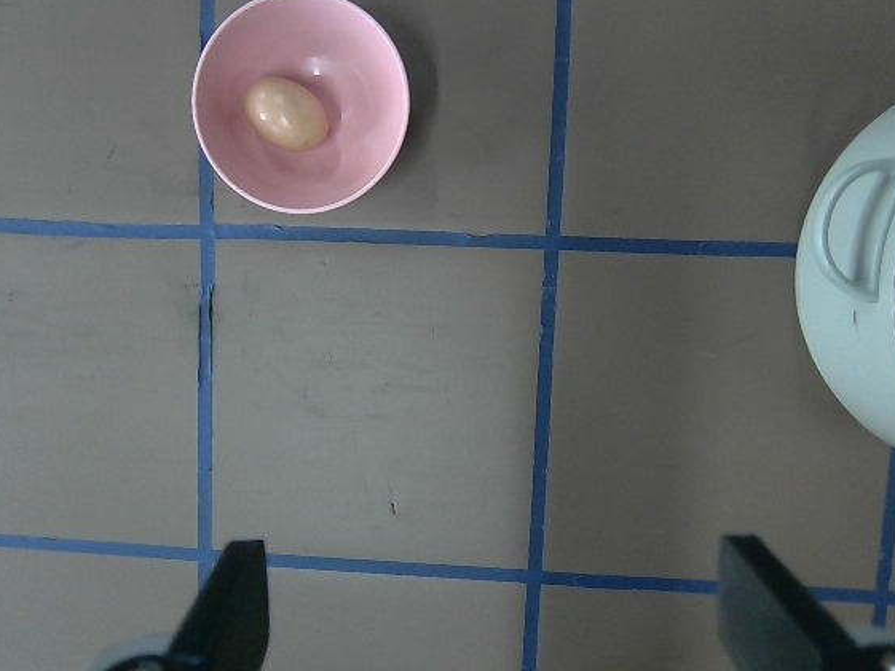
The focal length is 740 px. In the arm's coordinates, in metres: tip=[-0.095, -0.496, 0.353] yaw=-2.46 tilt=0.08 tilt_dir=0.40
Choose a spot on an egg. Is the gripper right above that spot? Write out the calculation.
Egg: pixel (286, 112)
Going straight down, the gripper lands at: (487, 331)
Error right in the picture ≈ -0.133 m
Error up in the picture ≈ 0.149 m
Picture right, in the arm's axes = (cos(yaw), sin(yaw)) = (cos(-2.46), sin(-2.46)) = (-0.777, -0.630)
Picture up, in the arm's axes = (-sin(yaw), cos(yaw)) = (0.630, -0.777)
Move = error right × picture right + error up × picture up = -0.133 × (-0.777, -0.630) + 0.149 × (0.630, -0.777) = (0.197, -0.032) m
Goal = tip + move = (-0.095, -0.496) + (0.197, -0.032) = (0.102, -0.528) m
Length of the move = √(0.197² + (-0.032)²) = 0.200 m
Lined up (within 0.02 m)? 0.200 ≥ 0.02, so no
